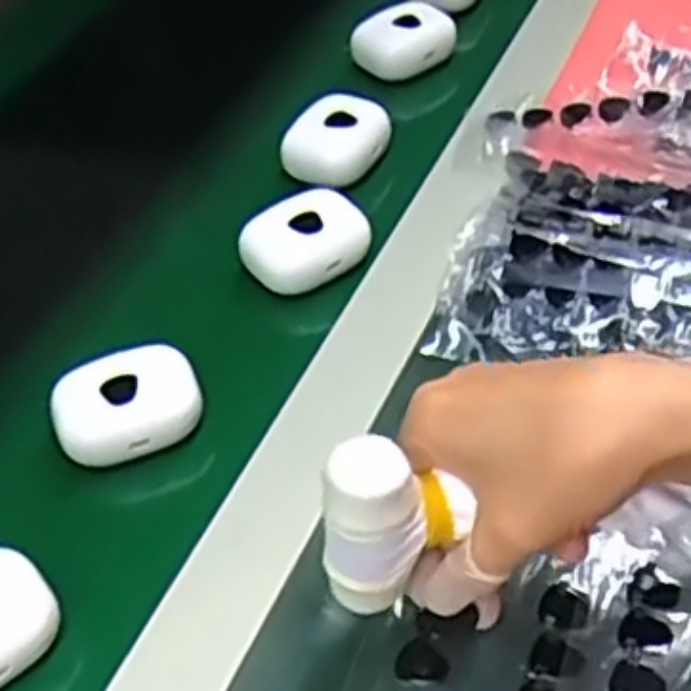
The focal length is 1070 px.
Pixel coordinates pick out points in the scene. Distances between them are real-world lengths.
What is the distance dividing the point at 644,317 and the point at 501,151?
5.69 inches

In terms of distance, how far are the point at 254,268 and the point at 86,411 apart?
11.2 cm

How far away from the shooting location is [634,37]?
57.7 centimetres

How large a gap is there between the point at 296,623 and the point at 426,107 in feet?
1.207

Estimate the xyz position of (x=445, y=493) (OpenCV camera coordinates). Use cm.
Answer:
(3.1, 4.5, 32.4)

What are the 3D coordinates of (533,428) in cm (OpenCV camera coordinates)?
(5.2, 2.3, 29.4)

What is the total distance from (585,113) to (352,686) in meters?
0.307

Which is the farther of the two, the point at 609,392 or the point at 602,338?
the point at 602,338

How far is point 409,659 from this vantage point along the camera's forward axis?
365 mm

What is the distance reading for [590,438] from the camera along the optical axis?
0.289m

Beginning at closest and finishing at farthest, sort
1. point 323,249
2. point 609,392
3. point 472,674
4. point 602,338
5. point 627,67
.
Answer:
point 609,392 < point 472,674 < point 602,338 < point 323,249 < point 627,67

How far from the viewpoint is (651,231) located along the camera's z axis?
1.398 ft

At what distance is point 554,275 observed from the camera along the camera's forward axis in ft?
1.436

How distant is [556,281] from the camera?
1.429 feet

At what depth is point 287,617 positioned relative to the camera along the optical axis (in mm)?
376

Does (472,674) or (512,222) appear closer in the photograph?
(472,674)

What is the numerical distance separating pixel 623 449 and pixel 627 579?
0.344 ft

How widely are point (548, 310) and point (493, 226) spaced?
0.051 metres

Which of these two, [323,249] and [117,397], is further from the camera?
[323,249]

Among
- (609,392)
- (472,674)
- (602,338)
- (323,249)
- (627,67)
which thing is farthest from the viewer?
(627,67)

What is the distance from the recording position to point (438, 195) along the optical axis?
0.526m

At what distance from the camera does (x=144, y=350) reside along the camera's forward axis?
1.478 ft

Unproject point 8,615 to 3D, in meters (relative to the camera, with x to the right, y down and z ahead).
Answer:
(-0.117, 0.094, 0.374)
